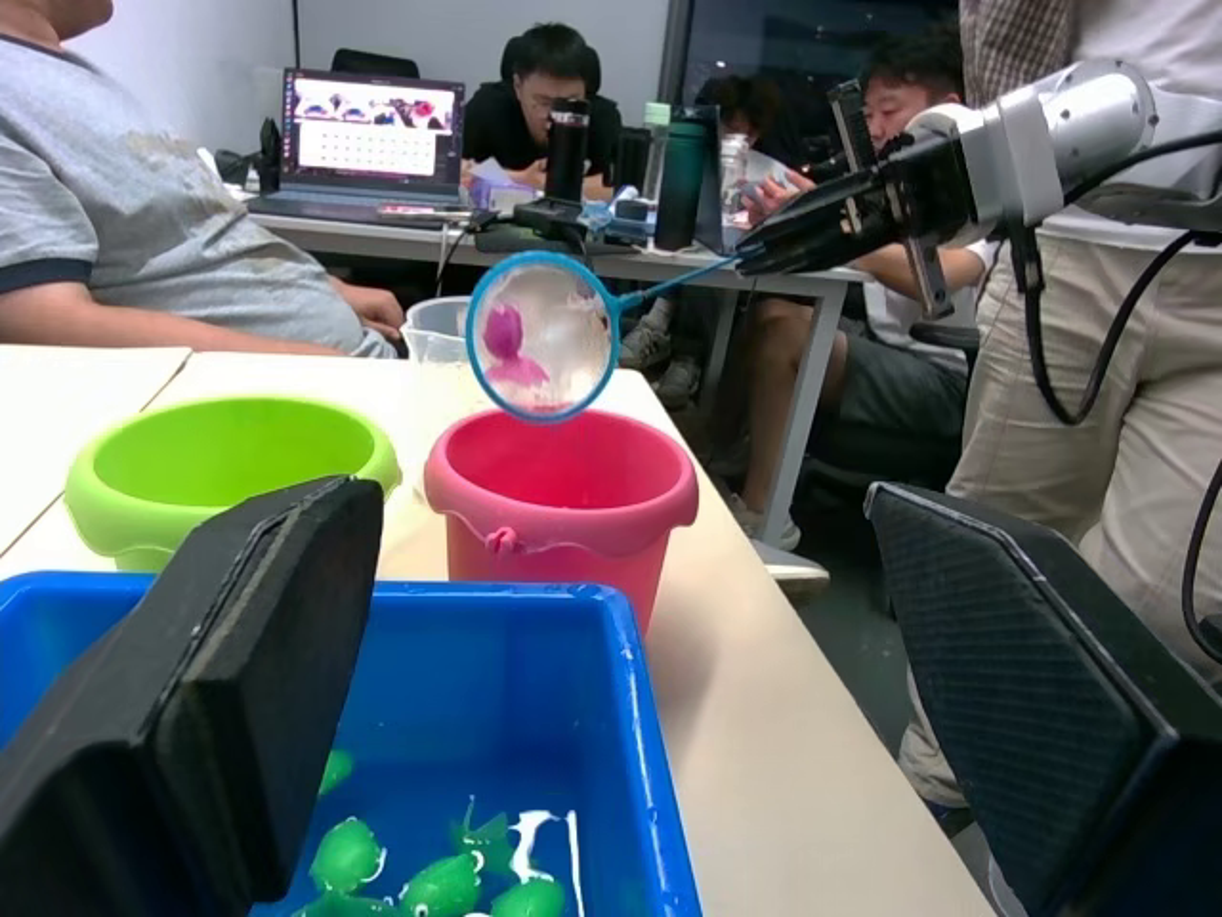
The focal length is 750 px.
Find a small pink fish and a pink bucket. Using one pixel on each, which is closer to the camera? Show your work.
Small pink fish: at (503, 333), depth ≈ 34.0 cm
Pink bucket: at (613, 516), depth ≈ 28.9 cm
Compare the depths: 28.9 < 34.0
Closer to the camera: pink bucket
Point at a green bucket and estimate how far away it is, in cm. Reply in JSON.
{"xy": [180, 463], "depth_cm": 33.0}
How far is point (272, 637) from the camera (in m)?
0.062
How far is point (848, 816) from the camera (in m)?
0.284
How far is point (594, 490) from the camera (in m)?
0.387
